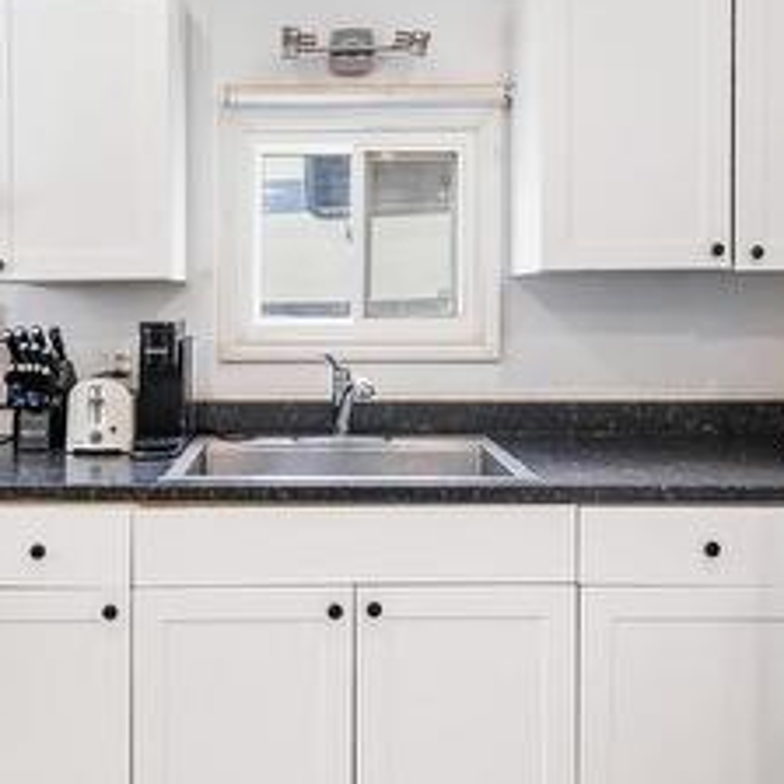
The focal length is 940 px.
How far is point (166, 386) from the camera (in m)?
2.355
